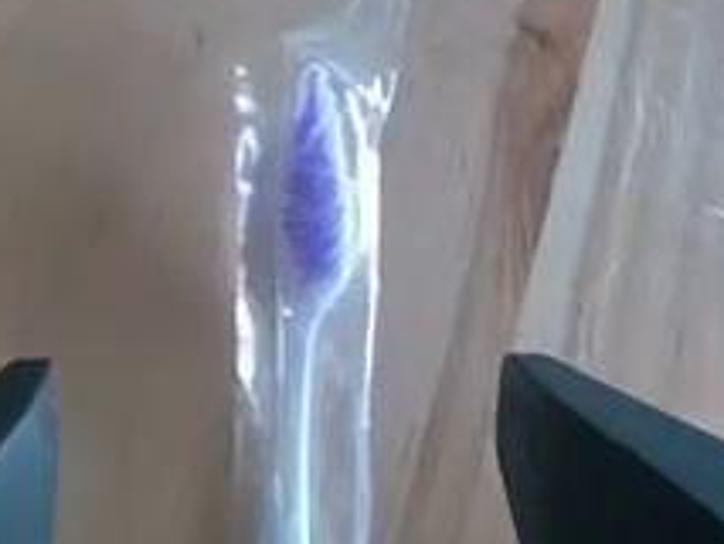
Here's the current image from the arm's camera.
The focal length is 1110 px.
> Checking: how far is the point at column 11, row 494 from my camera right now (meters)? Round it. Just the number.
0.08
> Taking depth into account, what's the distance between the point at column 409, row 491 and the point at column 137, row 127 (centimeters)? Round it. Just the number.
5
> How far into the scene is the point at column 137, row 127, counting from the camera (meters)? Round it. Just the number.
0.12
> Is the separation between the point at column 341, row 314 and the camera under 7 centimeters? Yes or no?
No
